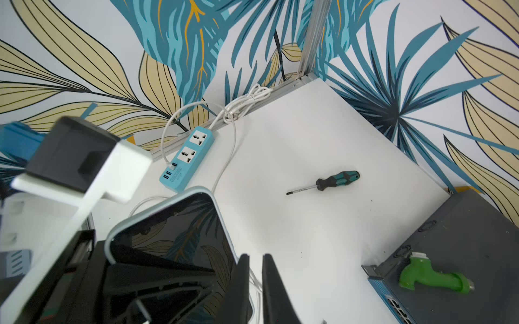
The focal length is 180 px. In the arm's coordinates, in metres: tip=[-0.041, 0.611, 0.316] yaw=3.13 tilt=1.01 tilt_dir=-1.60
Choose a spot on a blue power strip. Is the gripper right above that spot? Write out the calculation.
Blue power strip: pixel (177, 174)
Going straight down, the gripper lands at: (251, 274)
Gap right in the picture ≈ -0.169 m
Gap up in the picture ≈ 0.178 m
Picture right, in the arm's axes = (cos(yaw), sin(yaw)) = (cos(3.13), sin(3.13)) = (-1.000, 0.012)
Picture up, in the arm's axes = (-sin(yaw), cos(yaw)) = (-0.012, -1.000)
Move = gap right × picture right + gap up × picture up = -0.169 × (-1.000, 0.012) + 0.178 × (-0.012, -1.000) = (0.167, -0.180) m
Goal = tip + move = (-0.041, 0.611) + (0.167, -0.180) = (0.126, 0.431) m
Distance to move = √(0.167² + (-0.180)²) = 0.246 m
Lined up (within 0.02 m)? 0.246 ≥ 0.02, so no
